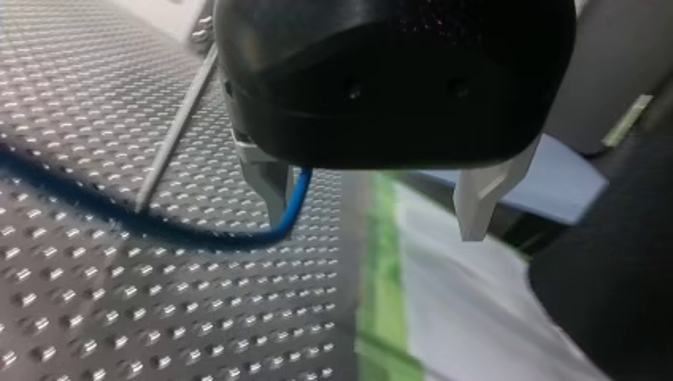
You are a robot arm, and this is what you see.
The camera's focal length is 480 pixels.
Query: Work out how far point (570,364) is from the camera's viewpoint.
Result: 55.2 cm
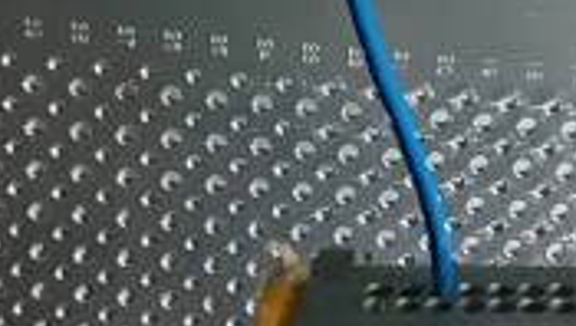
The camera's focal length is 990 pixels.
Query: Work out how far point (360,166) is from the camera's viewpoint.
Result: 45.4 cm
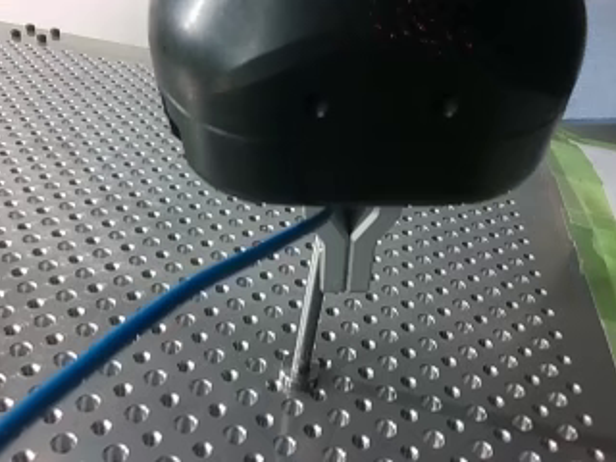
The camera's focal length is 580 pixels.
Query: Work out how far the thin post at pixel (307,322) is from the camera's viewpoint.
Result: 24.3 cm
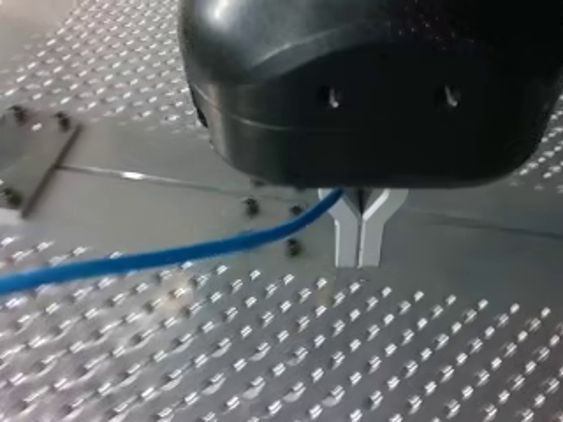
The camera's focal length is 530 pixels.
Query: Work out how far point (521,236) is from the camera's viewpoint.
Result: 36.3 cm
